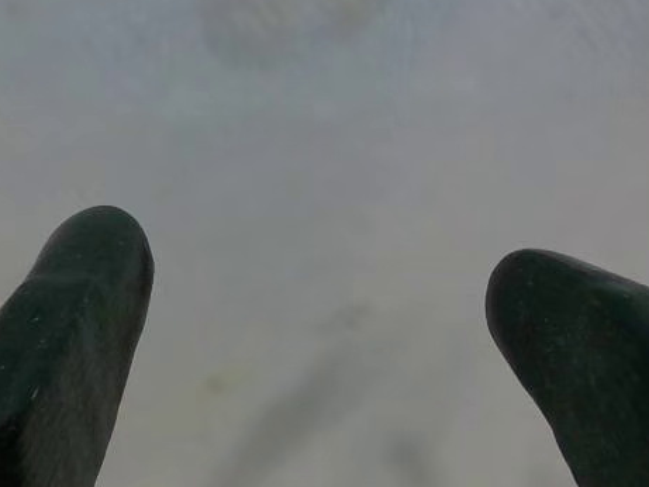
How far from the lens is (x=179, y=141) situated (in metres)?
0.18

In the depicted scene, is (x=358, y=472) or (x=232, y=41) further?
(x=358, y=472)

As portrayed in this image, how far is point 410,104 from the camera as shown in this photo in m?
0.21

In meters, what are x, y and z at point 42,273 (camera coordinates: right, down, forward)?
(-0.038, 0.004, 0.074)

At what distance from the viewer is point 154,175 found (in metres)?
0.18

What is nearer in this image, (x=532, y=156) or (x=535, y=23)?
(x=535, y=23)

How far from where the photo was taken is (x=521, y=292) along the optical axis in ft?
0.32

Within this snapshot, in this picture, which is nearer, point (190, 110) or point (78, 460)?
point (78, 460)

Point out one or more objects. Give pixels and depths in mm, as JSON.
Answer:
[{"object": "pale grey wall", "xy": [299, 86], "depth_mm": 190}]

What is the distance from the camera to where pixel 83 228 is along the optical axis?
8.9 centimetres

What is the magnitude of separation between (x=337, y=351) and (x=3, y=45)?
192 mm

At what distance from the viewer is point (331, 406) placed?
0.30 metres

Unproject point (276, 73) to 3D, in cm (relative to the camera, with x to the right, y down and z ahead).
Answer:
(-1.6, -5.5, 18.4)

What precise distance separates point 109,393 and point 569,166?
24.2 cm

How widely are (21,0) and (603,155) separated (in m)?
0.25

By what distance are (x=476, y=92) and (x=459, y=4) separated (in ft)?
0.12

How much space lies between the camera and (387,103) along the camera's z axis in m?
0.21

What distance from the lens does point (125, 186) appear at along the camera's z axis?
0.18m
